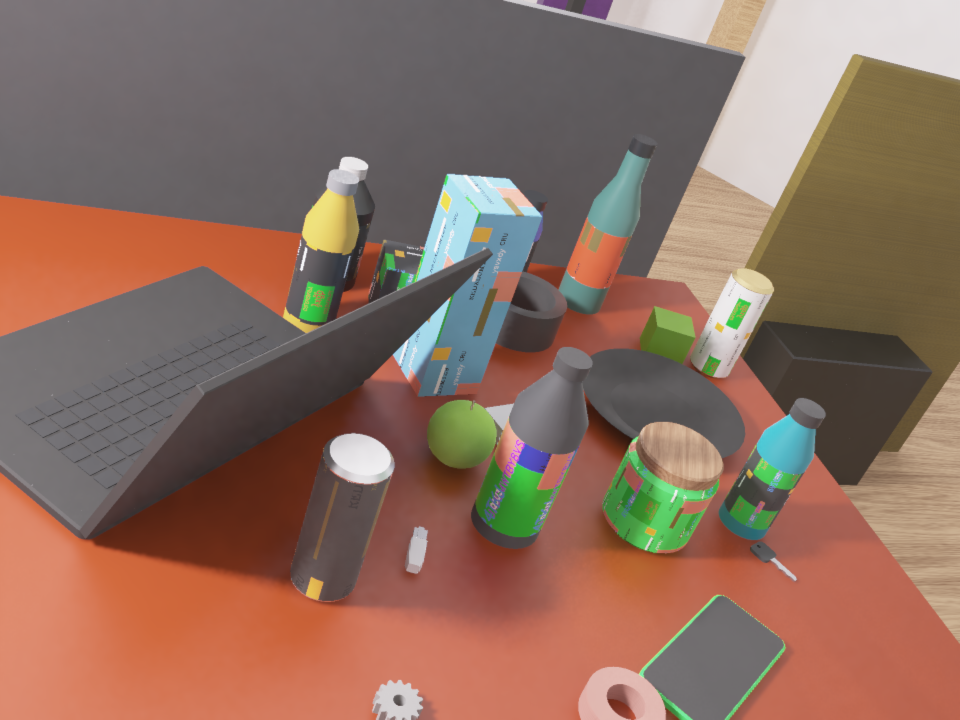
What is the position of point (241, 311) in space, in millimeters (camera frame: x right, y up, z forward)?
(-248, 50, 1054)

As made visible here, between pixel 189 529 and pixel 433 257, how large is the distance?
360 millimetres

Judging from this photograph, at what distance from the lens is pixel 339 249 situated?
1.019m

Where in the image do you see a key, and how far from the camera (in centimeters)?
[769, 556], 99.6 centimeters

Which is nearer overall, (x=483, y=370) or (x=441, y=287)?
(x=441, y=287)

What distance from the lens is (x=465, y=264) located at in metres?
0.866

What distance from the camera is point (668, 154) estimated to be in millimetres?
1452

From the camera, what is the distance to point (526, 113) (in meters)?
1.352

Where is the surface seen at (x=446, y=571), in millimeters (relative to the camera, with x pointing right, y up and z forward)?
(-28, -178, 855)

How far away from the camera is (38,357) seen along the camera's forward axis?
0.903 m

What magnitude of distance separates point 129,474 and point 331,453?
5.47 inches

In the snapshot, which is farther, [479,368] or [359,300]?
[359,300]

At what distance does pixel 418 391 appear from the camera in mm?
1041

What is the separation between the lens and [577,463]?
103.3 cm

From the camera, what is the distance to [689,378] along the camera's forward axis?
120.8 centimetres

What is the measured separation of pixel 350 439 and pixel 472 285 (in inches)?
11.10

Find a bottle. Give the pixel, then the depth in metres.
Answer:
(324, 255), 1.020 metres

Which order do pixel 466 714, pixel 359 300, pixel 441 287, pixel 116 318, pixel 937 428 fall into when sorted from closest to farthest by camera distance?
pixel 466 714
pixel 441 287
pixel 116 318
pixel 359 300
pixel 937 428

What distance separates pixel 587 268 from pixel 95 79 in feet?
2.046
